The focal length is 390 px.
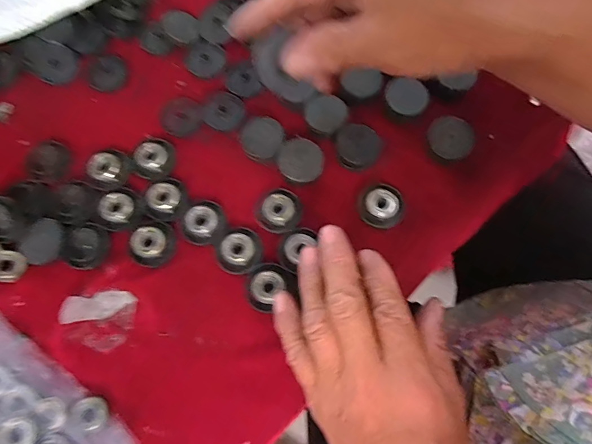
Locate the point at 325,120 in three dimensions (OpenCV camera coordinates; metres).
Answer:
(0.022, -0.078, 0.300)

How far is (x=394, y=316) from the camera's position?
8.39 inches

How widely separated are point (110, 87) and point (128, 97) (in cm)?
1.8

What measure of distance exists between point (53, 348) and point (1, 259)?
0.241 feet

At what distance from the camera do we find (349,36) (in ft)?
0.66

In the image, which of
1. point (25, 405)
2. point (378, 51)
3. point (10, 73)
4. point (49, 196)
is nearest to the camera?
point (378, 51)

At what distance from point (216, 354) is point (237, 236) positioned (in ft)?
0.26

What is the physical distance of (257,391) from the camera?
0.26 meters

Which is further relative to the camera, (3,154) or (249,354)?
(3,154)

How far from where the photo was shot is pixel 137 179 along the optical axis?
299mm

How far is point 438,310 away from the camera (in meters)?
0.24

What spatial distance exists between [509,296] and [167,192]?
342 mm

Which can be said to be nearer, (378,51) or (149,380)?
(378,51)

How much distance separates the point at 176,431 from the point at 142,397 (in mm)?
30

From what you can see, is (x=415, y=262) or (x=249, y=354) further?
(x=415, y=262)

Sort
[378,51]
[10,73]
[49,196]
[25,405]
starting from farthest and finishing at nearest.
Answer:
[10,73] > [49,196] > [25,405] > [378,51]

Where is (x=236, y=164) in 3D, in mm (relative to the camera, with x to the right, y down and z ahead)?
(-46, -45, 307)

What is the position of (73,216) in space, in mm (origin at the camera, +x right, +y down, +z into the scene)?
(-161, -4, 284)

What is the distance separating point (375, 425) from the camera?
199mm

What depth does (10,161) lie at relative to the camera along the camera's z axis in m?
0.31

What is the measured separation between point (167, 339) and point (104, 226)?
94 millimetres

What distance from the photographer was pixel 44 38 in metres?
0.32

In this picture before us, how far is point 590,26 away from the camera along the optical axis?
0.19 metres
